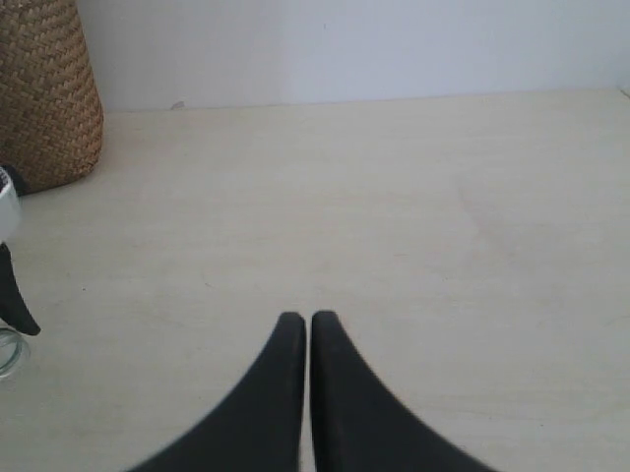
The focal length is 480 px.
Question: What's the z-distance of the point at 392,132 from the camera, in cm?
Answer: 58.1 centimeters

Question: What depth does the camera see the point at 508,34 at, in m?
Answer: 0.595 meters

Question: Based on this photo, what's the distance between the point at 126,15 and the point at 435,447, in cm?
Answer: 64.8 centimeters

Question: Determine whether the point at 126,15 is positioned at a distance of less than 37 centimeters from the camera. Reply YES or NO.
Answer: NO

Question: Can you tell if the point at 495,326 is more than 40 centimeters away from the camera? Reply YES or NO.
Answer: NO

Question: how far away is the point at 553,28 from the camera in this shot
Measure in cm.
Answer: 58.8 centimeters

